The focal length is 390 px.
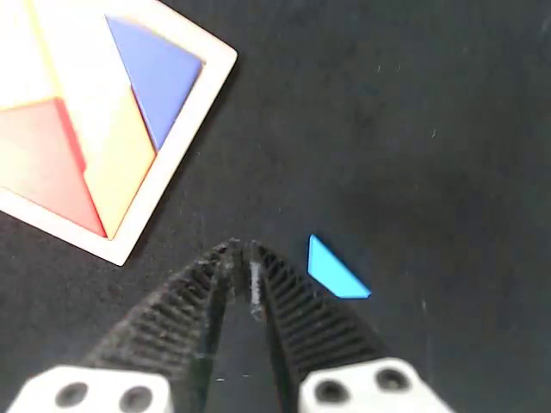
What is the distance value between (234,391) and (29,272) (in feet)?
0.423

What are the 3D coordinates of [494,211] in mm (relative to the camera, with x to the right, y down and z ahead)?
(133, 6, 233)

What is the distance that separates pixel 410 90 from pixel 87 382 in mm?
200

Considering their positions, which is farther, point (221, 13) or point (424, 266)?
point (424, 266)

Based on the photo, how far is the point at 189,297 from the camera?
10.1 centimetres

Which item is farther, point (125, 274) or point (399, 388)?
point (125, 274)

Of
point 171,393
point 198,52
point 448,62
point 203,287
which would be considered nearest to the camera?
point 171,393

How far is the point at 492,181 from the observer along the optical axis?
0.753 feet

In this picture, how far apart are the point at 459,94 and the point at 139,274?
0.655 feet

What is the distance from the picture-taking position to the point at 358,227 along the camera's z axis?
222 millimetres

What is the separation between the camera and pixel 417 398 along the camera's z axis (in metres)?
0.074

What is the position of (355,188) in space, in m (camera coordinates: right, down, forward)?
(0.047, -0.006, 0.217)

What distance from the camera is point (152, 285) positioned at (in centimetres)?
20.9

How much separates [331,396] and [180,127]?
0.150 m

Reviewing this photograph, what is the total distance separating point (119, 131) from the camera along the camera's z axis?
191mm

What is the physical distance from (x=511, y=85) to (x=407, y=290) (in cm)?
13.1

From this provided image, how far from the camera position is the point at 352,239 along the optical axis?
0.222 metres

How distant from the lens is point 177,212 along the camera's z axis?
20.4cm

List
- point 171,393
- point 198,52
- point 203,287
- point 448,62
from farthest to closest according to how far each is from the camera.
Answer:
point 448,62, point 198,52, point 203,287, point 171,393

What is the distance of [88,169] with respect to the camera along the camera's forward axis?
7.51 inches

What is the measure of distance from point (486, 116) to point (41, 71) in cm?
23.2

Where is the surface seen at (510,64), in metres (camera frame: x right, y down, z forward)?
(0.133, -0.076, 0.218)

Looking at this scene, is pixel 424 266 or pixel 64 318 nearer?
pixel 64 318
